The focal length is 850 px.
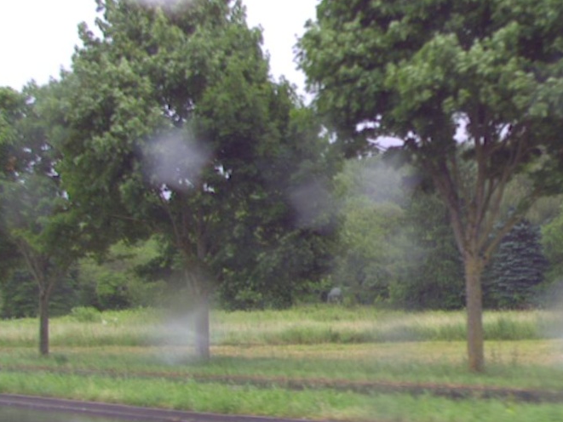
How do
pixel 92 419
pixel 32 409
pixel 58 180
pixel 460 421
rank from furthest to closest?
pixel 58 180 > pixel 32 409 > pixel 92 419 > pixel 460 421

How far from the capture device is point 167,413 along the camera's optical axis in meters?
15.1

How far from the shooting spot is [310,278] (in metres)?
27.2

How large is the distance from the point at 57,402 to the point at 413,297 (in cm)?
6076

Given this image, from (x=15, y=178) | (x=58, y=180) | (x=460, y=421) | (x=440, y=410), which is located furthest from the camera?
(x=58, y=180)

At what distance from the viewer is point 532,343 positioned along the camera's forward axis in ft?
101

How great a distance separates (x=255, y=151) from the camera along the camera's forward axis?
2337cm

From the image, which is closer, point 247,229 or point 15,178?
point 247,229

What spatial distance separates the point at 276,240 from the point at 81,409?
41.7 ft

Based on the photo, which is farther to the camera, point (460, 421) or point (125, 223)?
point (125, 223)

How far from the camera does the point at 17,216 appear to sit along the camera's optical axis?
106ft

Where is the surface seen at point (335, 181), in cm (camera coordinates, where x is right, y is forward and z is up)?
(158, 2471, 81)

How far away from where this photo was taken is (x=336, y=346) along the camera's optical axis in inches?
1352

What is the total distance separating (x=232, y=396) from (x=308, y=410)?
10.5 ft

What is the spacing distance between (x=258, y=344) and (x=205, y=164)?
1749cm

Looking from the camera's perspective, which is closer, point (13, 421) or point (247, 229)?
point (13, 421)

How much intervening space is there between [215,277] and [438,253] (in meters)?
50.3

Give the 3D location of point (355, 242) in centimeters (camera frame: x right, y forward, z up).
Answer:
(243, 2745, -101)

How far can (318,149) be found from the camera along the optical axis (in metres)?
24.1

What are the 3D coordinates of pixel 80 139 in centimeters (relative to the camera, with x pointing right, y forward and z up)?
(-548, 2498, 184)

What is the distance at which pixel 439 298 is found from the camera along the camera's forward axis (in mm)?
74913

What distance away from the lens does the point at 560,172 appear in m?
17.7

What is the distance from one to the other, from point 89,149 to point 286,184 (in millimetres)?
5251
